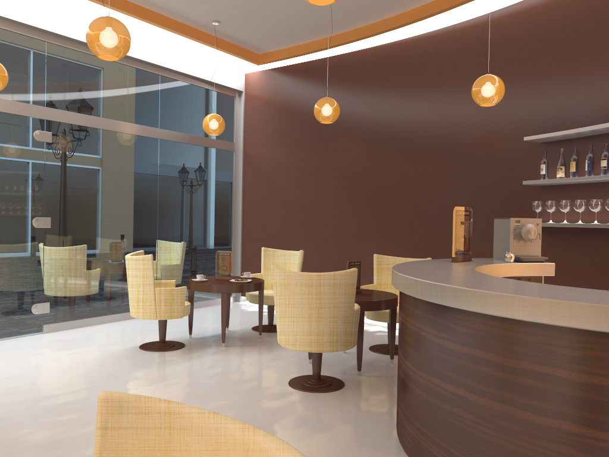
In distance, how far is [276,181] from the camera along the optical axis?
329 inches

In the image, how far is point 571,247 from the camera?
5147 mm

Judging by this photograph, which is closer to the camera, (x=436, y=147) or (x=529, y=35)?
(x=529, y=35)

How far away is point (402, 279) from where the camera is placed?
291 centimetres

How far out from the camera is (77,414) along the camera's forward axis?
3689 millimetres

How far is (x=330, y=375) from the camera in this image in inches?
187

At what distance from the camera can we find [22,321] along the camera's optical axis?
19.6 ft

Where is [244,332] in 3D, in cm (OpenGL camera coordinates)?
(-73, -127, -644)

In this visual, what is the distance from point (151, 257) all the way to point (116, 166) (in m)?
2.20

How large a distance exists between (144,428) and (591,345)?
66.7 inches

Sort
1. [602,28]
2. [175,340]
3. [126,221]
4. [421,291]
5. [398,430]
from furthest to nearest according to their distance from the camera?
[126,221], [175,340], [602,28], [398,430], [421,291]

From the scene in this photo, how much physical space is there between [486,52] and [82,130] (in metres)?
4.91

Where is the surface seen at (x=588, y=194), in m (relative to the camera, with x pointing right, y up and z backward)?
(2.69, 0.32, -4.99)

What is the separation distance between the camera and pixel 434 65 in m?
6.61

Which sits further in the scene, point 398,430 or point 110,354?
point 110,354

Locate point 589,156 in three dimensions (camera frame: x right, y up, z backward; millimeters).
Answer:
(2603, 654, -4814)

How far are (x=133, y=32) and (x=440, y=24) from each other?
399cm

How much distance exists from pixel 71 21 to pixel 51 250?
8.94ft

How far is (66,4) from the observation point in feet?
20.4

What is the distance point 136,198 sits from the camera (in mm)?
7180

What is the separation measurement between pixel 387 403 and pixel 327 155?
445 cm

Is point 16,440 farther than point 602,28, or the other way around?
point 602,28

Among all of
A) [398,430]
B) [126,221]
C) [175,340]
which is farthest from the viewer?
[126,221]
